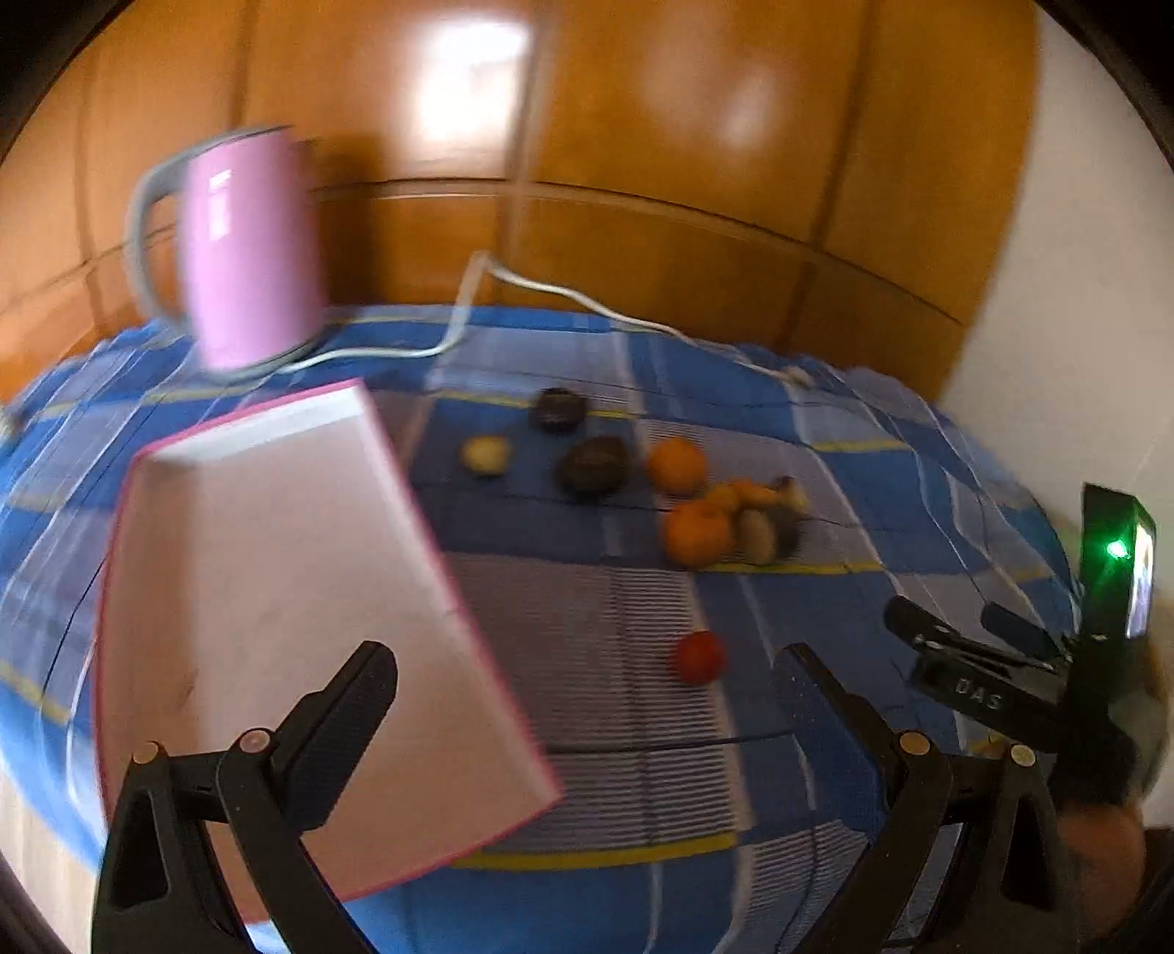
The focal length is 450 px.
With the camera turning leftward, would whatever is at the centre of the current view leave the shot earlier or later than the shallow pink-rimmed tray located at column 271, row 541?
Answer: earlier
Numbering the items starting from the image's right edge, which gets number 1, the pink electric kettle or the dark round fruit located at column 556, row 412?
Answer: the dark round fruit
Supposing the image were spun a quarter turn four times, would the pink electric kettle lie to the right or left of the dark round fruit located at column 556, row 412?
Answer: left
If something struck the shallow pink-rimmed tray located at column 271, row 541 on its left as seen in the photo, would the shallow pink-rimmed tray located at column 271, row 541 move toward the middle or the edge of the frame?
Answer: the middle
